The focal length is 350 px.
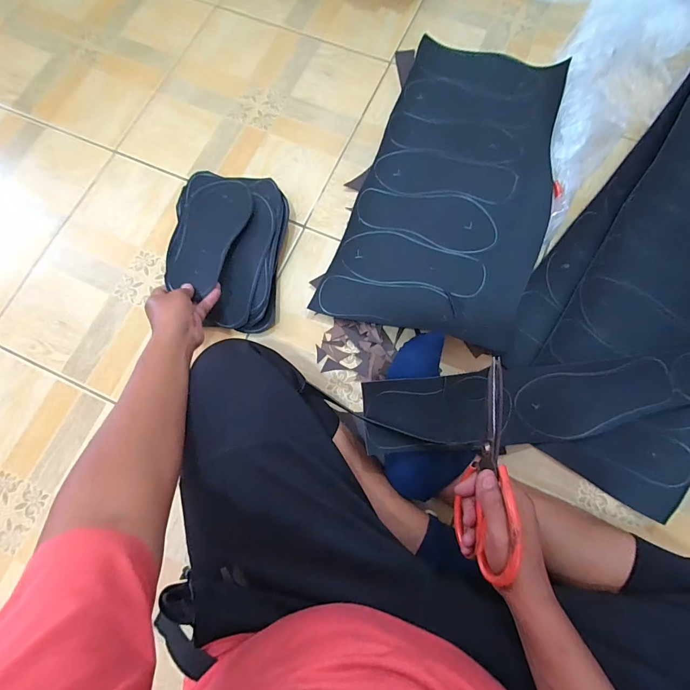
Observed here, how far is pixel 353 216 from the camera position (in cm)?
60.8

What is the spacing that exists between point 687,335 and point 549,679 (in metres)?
0.522

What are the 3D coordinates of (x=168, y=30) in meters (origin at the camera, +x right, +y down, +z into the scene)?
(-0.363, -0.645, 0.724)

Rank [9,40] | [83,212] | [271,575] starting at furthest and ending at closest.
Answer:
[9,40] → [83,212] → [271,575]

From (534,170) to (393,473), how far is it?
54.4 cm

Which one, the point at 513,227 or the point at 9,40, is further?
the point at 9,40

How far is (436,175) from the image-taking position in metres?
0.631

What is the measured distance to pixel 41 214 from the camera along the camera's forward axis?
623mm

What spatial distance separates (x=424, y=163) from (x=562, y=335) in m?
0.379

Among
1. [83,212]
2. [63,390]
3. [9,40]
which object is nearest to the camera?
[63,390]

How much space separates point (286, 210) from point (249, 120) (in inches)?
9.37

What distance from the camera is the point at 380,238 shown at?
2.001ft

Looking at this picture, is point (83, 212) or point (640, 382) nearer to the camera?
point (640, 382)

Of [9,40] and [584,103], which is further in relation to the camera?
[9,40]

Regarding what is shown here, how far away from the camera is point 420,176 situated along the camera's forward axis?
24.89 inches

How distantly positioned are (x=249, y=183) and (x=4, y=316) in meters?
0.472

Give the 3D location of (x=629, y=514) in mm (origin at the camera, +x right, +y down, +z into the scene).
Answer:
(397, 236, 491)

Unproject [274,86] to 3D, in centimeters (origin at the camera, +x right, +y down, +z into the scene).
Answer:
(-13.9, -50.9, 69.4)

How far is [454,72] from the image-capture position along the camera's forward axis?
0.682m

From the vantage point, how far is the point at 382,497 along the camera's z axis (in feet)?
1.489

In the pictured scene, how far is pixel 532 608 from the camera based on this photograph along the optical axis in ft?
1.041

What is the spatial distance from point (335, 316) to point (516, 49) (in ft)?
2.218

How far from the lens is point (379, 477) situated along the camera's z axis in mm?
472
